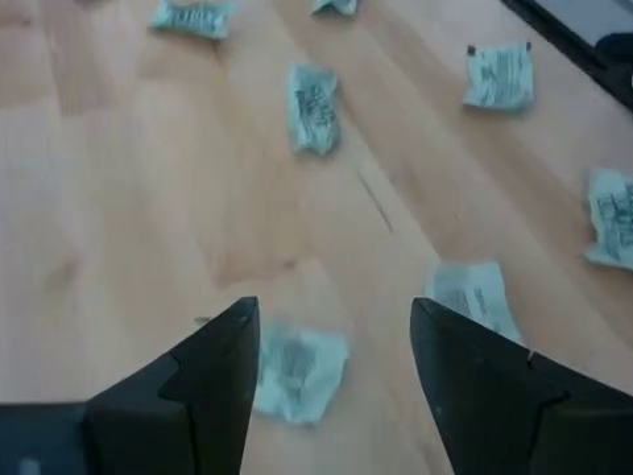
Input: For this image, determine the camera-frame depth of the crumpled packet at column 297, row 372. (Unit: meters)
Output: Its depth is about 0.146 m.
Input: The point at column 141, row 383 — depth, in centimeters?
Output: Estimated at 6.2 cm.
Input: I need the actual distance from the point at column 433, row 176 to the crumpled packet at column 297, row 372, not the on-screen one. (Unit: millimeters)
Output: About 110 mm apart.
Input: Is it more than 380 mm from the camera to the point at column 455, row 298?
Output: No.
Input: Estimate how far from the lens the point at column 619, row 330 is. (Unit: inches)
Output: Roughly 6.4 in from the viewpoint.
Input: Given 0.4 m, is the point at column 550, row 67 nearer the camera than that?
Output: Yes.
